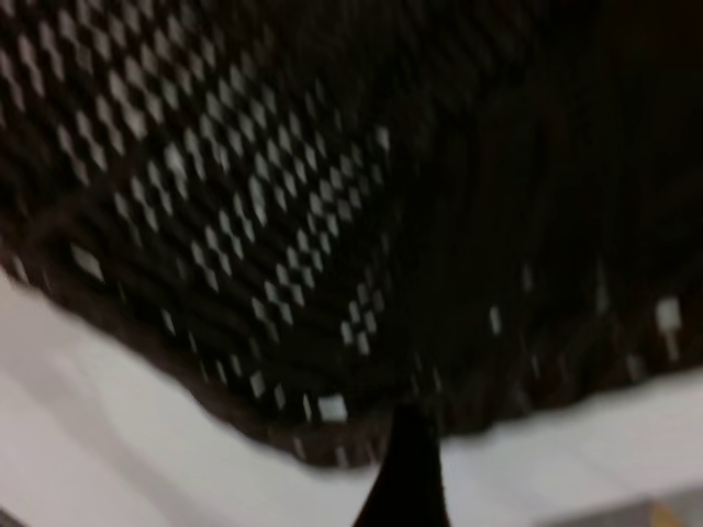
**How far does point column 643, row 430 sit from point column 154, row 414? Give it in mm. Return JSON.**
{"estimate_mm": 309}

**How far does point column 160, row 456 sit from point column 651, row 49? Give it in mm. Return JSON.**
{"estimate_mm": 428}

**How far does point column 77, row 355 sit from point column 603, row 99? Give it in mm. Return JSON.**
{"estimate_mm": 371}

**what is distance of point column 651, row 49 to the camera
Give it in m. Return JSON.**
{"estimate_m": 0.173}

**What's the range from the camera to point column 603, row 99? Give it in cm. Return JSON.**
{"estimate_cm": 18.6}

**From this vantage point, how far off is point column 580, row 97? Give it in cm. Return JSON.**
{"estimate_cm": 18.9}

